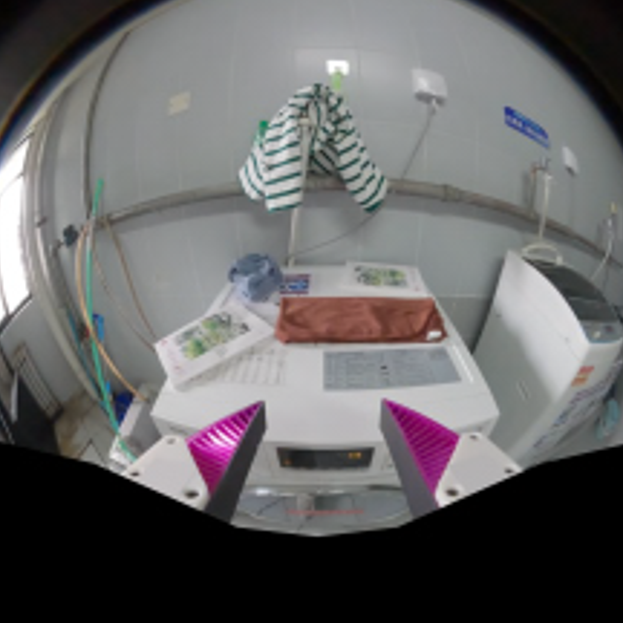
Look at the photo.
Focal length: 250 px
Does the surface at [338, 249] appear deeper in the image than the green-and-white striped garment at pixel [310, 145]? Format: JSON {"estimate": true}
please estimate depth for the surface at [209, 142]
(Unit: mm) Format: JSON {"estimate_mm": 628}
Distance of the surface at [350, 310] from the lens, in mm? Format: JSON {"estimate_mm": 559}
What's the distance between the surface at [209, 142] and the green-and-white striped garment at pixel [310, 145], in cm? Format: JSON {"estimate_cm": 38.9}
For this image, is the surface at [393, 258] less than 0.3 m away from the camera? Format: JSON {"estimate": false}
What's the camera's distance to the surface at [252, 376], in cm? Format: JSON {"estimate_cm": 42.1}
